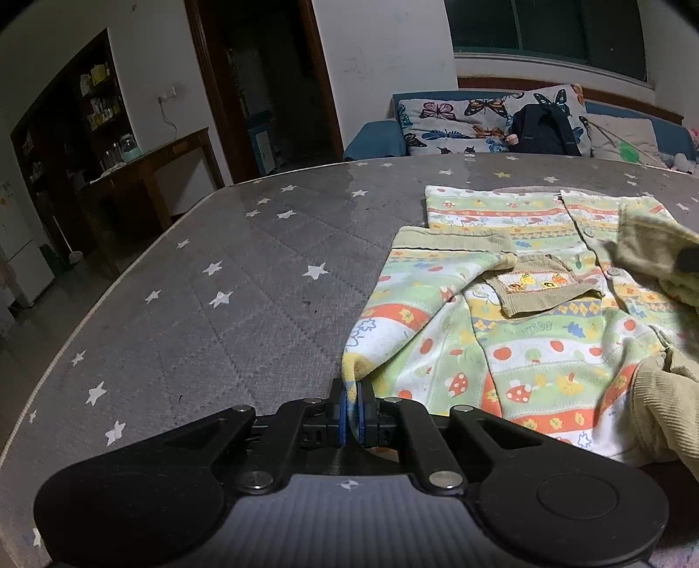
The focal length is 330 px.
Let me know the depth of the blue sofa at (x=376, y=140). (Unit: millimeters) 1235mm
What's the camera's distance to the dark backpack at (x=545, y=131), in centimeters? 115.1cm
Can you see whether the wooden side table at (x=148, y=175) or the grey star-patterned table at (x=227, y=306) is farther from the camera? the wooden side table
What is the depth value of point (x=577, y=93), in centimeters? 121.8cm
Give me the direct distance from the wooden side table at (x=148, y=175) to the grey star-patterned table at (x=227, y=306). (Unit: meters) 1.692m
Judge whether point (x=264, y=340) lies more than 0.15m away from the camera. yes
